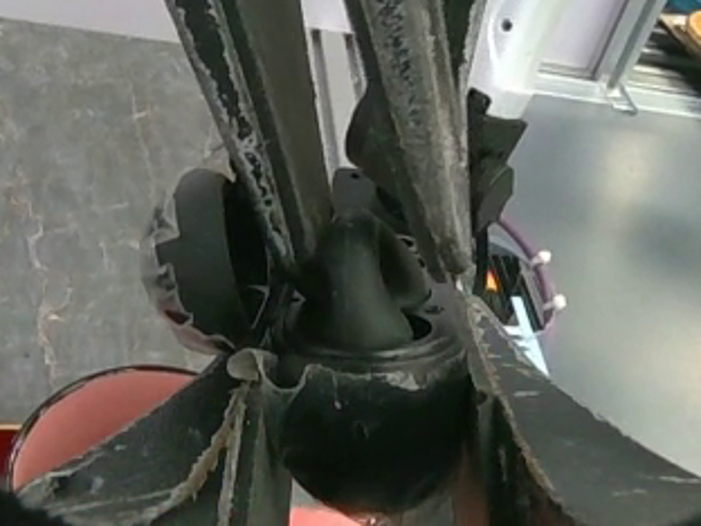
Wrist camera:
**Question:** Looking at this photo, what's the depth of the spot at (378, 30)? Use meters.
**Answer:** 0.099 meters.

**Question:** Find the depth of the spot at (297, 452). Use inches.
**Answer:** 4.1 inches.

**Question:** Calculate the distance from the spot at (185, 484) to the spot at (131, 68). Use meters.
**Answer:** 0.631 meters.

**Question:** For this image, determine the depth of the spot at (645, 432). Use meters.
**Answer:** 0.509 meters.

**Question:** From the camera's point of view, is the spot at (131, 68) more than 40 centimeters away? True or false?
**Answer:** True.

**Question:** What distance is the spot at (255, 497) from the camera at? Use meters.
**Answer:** 0.086 meters.

